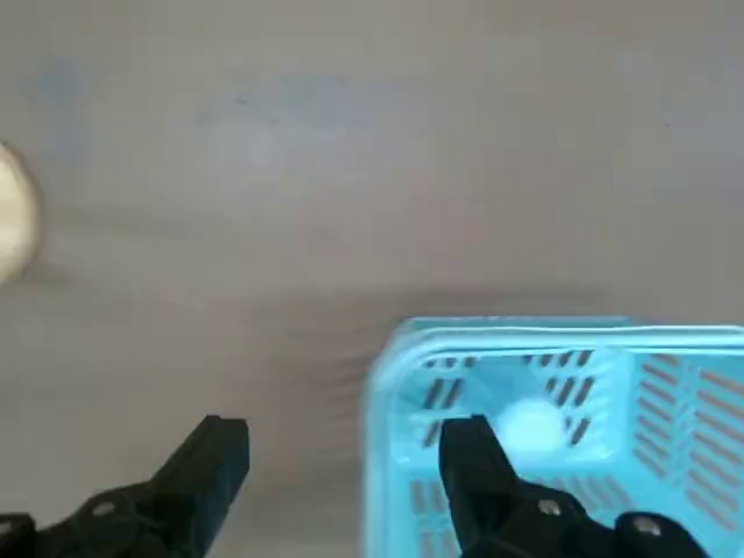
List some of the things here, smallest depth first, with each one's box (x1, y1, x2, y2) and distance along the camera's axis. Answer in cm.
round beige wooden object: [0, 144, 38, 282]; 38.1 cm
light blue plastic basket: [364, 317, 744, 558]; 44.2 cm

